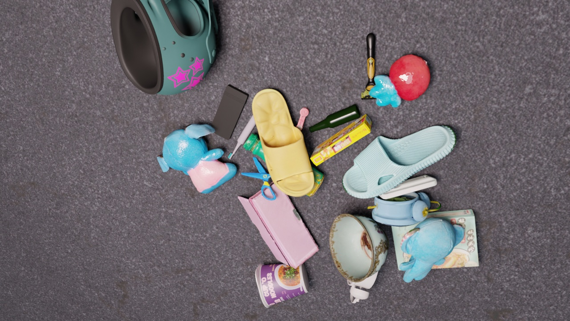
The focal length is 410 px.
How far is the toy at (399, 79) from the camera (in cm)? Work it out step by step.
Endpoints: (375, 102), (427, 63)
Actual size ~ 13.8 cm
Apparent size = sqrt((427 - 375)**2 + (102 - 63)**2) = 65 px
Distance from the camera = focal length * actual size / apparent size = 410 * 13.8 / 65 = 87.0 cm
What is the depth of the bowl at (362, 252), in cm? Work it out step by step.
Endpoints: (357, 215), (357, 282)
Actual size ~ 15.9 cm
Apparent size = 282 - 215 = 67 px
Distance from the camera = focal length * actual size / apparent size = 410 * 15.9 / 67 = 97.3 cm
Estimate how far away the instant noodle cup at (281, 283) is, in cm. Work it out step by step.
Endpoints: (257, 285), (308, 285)
Actual size ~ 14.4 cm
Apparent size = 308 - 257 = 51 px
Distance from the camera = focal length * actual size / apparent size = 410 * 14.4 / 51 = 115.8 cm
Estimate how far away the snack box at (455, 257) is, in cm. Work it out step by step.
Endpoints: (393, 239), (477, 239)
Actual size ~ 21.1 cm
Apparent size = 477 - 393 = 84 px
Distance from the camera = focal length * actual size / apparent size = 410 * 21.1 / 84 = 103.0 cm
